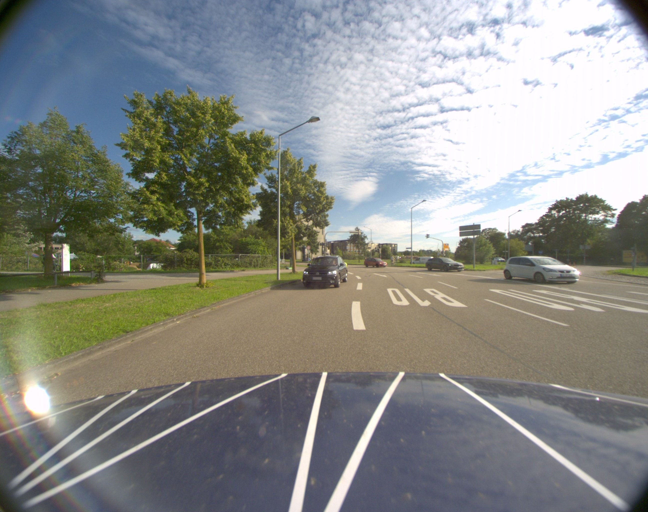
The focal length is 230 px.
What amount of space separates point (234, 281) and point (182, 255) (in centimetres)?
1476

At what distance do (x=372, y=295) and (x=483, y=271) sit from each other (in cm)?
1970

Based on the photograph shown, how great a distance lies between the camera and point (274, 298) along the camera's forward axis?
9.42m

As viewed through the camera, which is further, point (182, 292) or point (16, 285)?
point (16, 285)

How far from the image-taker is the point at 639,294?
9072 mm

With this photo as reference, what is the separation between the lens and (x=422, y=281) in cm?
1480

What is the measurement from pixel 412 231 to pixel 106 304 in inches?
1461

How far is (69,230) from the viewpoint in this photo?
11014 mm

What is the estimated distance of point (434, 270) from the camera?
2582 cm

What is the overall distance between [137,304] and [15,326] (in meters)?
2.61

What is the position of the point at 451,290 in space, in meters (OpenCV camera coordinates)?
(5.92, 1.49, 10.65)

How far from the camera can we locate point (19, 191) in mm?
10214

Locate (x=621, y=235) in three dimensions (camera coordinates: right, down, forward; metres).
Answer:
(65.95, -5.09, 50.68)

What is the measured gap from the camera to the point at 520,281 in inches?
545

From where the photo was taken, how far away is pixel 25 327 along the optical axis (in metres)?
5.30

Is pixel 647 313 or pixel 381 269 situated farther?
pixel 381 269

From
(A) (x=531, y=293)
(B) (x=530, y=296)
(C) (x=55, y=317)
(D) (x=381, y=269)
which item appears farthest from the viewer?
(D) (x=381, y=269)

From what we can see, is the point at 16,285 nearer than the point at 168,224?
No

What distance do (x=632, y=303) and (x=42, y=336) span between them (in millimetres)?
16121

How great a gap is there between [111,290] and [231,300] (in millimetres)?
6689

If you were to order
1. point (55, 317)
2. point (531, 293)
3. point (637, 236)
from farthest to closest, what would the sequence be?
point (637, 236)
point (531, 293)
point (55, 317)

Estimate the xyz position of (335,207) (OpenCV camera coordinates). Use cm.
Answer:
(97, -475, 2120)

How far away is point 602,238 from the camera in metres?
56.7
